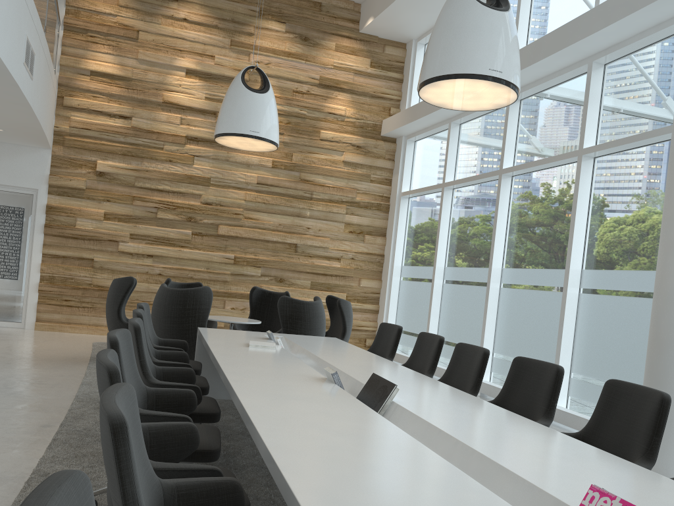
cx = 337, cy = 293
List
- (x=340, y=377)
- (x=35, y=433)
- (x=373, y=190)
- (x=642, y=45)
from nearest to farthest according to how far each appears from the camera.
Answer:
(x=340, y=377)
(x=35, y=433)
(x=642, y=45)
(x=373, y=190)

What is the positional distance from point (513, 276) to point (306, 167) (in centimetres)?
471

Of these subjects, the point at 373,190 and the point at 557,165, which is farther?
the point at 373,190

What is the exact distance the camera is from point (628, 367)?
20.0 ft

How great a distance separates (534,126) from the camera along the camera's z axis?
7988 mm

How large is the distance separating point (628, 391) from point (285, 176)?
864 centimetres

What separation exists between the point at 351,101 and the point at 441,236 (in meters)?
3.40

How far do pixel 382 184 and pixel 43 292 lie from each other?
6455mm

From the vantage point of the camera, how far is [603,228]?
6.62 metres

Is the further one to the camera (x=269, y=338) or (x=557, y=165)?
(x=557, y=165)

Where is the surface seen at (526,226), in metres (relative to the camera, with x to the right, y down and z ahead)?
(2.58, -0.91, 7.94)

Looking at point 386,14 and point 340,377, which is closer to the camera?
point 340,377

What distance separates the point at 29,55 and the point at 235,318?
400cm

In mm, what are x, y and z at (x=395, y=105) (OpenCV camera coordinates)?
(1143, -3681, 11455)

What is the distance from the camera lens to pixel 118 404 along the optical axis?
1.57 m

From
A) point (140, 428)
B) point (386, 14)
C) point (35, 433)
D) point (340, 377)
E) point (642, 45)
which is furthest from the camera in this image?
point (386, 14)

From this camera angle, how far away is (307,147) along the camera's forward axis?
1105cm

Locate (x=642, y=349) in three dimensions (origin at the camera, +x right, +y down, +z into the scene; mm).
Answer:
(3106, 570, 5943)

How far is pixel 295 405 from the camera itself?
2813 millimetres

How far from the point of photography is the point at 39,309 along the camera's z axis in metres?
9.99

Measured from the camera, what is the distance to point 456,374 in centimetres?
463

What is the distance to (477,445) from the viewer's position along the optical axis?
2.42m

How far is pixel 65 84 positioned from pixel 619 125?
865cm
